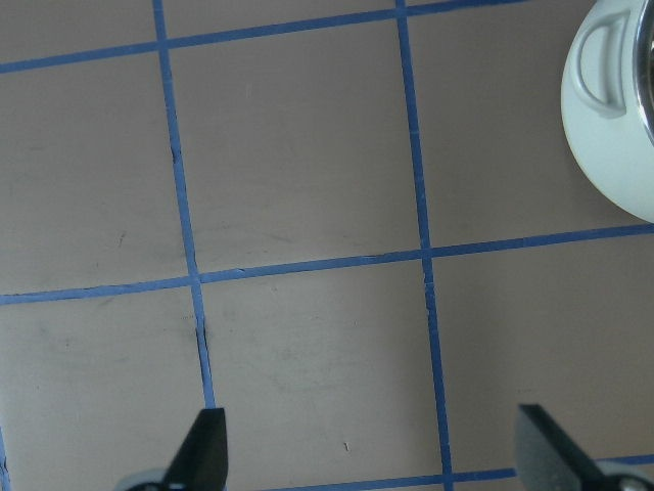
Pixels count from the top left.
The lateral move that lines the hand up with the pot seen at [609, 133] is 20.8 centimetres to the right.
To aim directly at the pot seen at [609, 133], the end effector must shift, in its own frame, up.
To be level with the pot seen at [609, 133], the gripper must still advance 22.5 centimetres.
